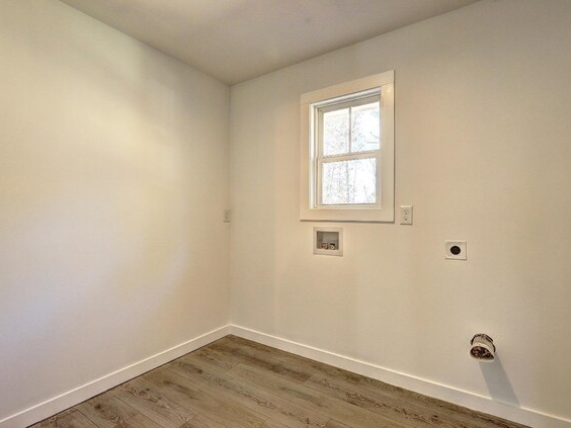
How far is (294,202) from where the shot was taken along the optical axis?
98.7 inches

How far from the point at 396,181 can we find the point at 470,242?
595mm

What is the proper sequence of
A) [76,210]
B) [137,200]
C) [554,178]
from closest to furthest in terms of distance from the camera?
[554,178]
[76,210]
[137,200]

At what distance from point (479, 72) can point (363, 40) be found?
83 cm

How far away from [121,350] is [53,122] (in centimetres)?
157

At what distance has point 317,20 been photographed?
6.35ft

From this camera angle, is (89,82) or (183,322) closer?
(89,82)

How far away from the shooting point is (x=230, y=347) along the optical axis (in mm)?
2611

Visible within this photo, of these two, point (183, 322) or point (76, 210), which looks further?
point (183, 322)

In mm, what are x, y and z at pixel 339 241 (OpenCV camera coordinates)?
(426, 214, 2263)

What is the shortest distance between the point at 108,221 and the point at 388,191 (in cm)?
196

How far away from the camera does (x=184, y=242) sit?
2.51m

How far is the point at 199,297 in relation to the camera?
265cm

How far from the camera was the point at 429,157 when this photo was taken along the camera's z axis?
1.90m

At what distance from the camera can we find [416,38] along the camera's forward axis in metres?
1.95

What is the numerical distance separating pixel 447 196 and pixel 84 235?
235 cm

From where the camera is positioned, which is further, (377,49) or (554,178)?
(377,49)

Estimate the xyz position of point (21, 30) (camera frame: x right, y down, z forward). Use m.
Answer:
(-1.47, -1.02, 1.62)

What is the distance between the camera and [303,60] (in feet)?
7.97

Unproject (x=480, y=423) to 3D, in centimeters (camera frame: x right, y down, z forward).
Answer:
(111, 119, 164)

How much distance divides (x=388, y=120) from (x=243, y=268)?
183 cm

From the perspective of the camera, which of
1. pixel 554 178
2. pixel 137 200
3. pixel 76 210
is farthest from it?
pixel 137 200

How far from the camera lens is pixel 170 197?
240 cm
